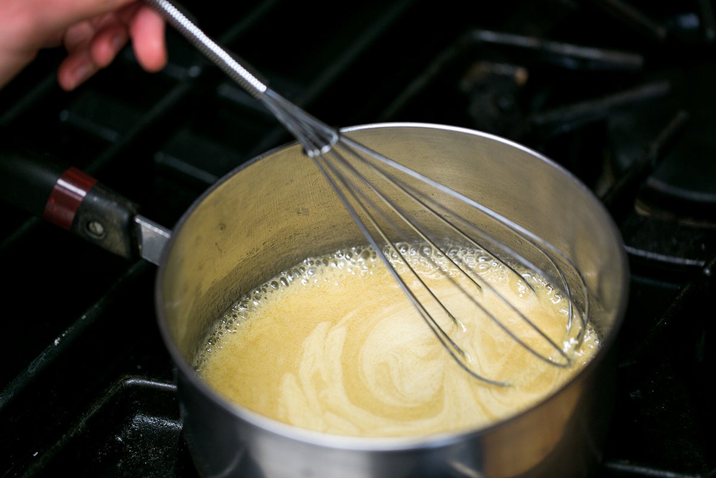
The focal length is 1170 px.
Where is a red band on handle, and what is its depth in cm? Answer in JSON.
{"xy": [67, 197], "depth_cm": 49.5}
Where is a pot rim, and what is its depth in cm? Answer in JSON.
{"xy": [383, 441], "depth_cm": 39.2}
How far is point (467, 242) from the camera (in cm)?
55.5
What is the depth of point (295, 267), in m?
0.555
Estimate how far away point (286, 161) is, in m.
0.502
